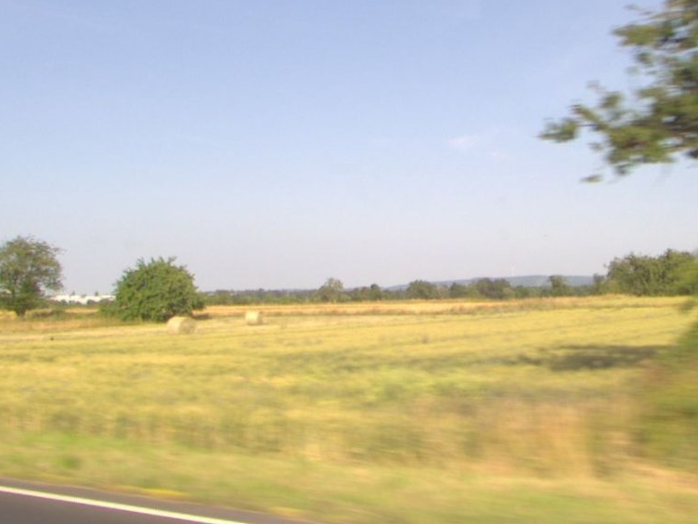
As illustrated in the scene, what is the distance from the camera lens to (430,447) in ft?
36.5

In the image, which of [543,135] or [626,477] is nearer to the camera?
[626,477]

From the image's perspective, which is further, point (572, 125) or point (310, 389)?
point (310, 389)

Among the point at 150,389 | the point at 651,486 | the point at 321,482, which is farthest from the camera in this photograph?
the point at 150,389

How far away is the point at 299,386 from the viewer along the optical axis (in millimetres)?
19054

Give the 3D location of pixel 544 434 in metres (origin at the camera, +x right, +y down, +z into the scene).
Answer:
(2.23, 1.88, 10.11)

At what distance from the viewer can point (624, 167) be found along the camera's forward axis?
15032 millimetres

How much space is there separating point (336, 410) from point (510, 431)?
4839mm

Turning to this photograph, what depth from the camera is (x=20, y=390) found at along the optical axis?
18.4 m

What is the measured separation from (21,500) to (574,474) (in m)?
5.55

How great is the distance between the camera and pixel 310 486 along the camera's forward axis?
8440 millimetres

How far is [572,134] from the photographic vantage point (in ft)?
52.7

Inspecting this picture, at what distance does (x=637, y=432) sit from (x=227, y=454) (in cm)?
497

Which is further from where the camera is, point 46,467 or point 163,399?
point 163,399

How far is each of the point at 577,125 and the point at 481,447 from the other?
23.7ft

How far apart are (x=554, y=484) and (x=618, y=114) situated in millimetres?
8355

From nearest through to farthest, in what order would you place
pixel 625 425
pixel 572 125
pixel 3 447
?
pixel 625 425
pixel 3 447
pixel 572 125

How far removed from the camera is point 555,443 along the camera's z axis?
396 inches

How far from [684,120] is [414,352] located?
1682cm

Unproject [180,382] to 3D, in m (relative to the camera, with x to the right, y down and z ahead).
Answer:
(-3.50, 2.46, 19.51)

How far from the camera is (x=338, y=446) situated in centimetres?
1216

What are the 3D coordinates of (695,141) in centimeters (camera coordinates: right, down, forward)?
(581, -194, 1489)

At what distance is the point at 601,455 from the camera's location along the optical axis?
9886 millimetres
